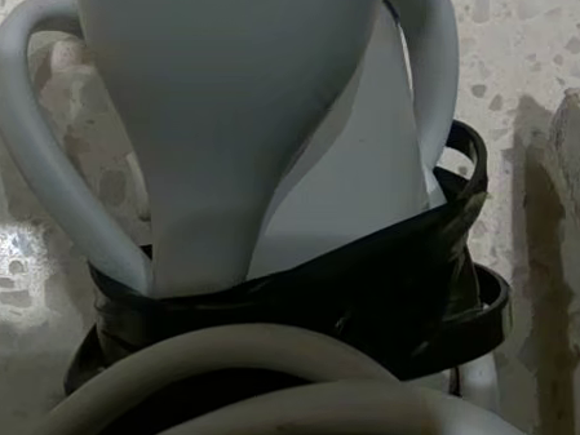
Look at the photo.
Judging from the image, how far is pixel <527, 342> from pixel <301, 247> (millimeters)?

65 millimeters

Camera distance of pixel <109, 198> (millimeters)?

133 millimeters

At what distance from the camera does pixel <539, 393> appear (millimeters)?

155 millimeters

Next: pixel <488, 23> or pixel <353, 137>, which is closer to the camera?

Pixel <353, 137>

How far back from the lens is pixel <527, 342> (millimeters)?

154 millimeters

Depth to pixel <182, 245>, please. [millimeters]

105 millimeters

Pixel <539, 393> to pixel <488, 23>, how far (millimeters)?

66 millimeters

